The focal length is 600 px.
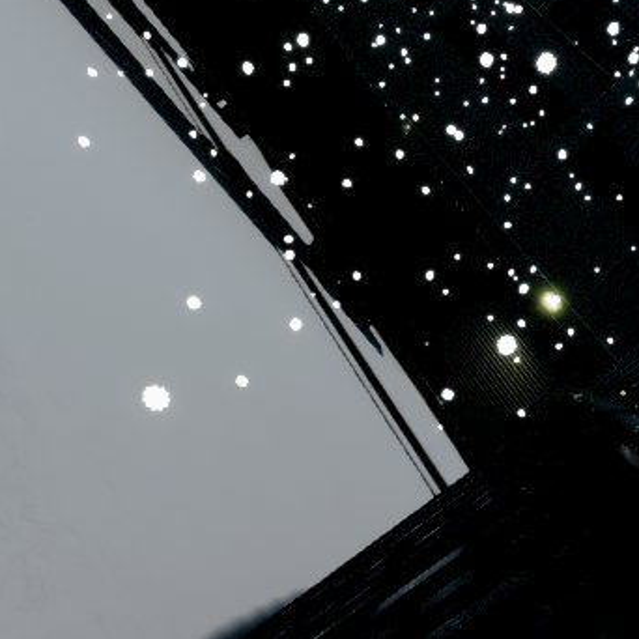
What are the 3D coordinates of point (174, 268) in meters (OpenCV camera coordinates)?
(-1.86, -0.63, 8.50)

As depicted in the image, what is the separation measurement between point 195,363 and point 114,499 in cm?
271

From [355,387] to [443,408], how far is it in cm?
737

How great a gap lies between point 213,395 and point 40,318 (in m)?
2.03

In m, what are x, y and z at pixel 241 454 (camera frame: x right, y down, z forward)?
(-0.77, 1.43, 6.25)

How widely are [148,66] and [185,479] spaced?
1523cm

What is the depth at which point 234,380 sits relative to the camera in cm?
747

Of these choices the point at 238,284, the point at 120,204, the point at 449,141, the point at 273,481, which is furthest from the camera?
the point at 449,141

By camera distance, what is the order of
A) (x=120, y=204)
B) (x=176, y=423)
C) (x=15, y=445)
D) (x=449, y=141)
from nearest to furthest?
(x=15, y=445) → (x=176, y=423) → (x=120, y=204) → (x=449, y=141)

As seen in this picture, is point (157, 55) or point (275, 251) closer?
point (275, 251)

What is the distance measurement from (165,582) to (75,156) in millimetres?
6136

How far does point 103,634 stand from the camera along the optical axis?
3.31 metres

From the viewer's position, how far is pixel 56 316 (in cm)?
544

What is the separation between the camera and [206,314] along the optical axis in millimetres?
8239

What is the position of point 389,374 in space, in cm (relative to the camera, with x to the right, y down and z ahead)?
(177, 141, 1453)

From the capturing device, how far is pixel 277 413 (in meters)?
7.80

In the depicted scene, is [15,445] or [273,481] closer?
[15,445]

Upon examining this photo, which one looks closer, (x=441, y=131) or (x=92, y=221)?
(x=92, y=221)

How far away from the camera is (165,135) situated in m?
13.6

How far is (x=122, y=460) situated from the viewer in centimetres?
471

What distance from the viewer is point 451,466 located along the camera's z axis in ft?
42.9

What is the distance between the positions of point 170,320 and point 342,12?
22899 mm

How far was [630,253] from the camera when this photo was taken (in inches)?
684
